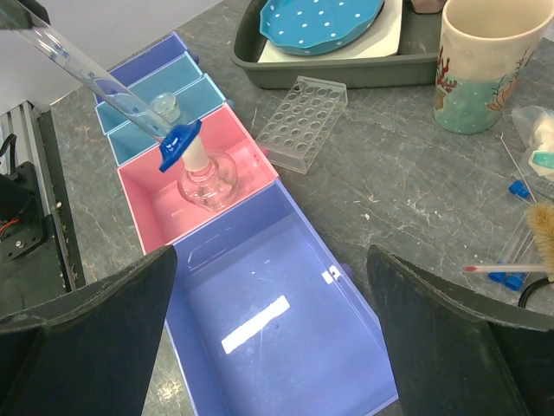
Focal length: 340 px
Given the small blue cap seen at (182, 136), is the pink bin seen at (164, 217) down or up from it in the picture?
down
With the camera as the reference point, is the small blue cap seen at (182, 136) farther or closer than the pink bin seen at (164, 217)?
closer
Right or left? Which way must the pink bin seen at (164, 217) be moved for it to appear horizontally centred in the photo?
right
